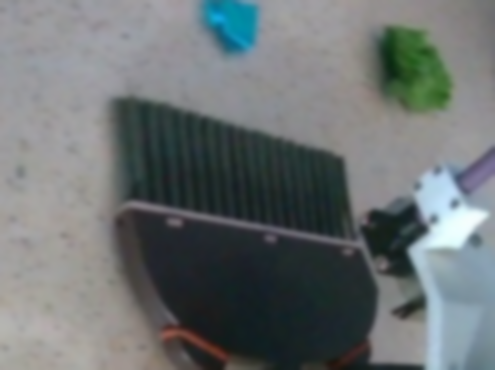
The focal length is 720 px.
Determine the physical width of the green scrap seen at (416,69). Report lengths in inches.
Around 1.6 inches, I'd say.
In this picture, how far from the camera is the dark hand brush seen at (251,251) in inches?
About 12.6 inches.
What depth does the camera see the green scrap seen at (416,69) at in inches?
It's about 17.1 inches away.
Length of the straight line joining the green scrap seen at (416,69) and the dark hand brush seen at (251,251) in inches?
The distance is about 7.6 inches.
